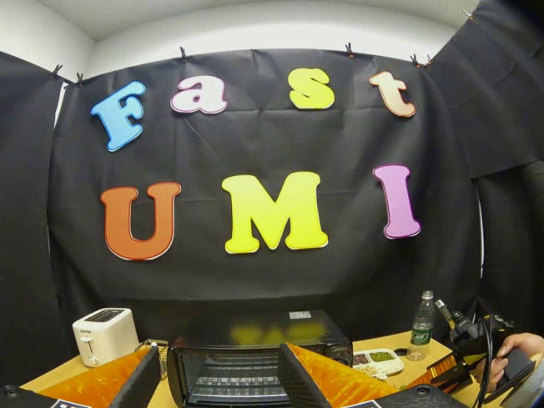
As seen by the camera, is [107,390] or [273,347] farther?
[273,347]

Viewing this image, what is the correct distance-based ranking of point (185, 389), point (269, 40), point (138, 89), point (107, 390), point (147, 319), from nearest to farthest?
point (107, 390)
point (185, 389)
point (147, 319)
point (138, 89)
point (269, 40)

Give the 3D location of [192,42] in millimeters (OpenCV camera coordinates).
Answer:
(-342, -943, 1067)

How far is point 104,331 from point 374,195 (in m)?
0.96

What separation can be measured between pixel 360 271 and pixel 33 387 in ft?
3.37

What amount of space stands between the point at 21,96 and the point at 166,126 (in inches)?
26.74

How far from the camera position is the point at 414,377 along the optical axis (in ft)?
1.43

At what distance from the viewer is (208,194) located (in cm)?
88.1

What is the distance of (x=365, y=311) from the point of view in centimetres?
80.8

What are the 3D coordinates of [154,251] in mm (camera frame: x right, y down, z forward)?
(-384, 174, 803)

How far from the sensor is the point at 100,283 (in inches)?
29.59

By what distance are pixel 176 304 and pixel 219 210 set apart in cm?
38.2

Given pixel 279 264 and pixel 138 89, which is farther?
pixel 138 89

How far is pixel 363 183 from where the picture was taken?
3.049ft

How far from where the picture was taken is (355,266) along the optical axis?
838 mm

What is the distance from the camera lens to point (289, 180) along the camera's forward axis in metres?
0.92

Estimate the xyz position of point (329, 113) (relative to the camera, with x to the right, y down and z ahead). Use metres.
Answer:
(0.233, -0.400, 0.978)

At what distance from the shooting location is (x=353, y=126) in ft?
3.16

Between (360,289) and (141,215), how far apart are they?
0.80 meters

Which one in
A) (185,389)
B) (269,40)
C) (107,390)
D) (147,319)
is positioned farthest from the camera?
(269,40)

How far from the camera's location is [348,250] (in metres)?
0.85

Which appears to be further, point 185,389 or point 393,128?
point 393,128

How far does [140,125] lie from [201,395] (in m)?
1.04
